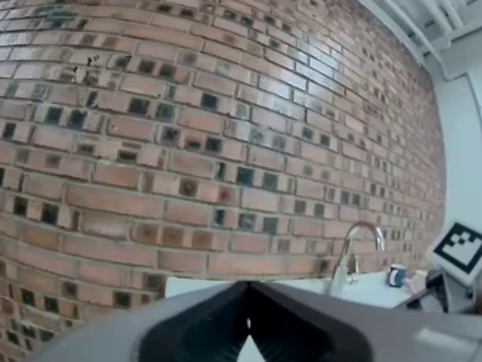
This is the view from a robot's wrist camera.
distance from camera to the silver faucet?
521 millimeters.
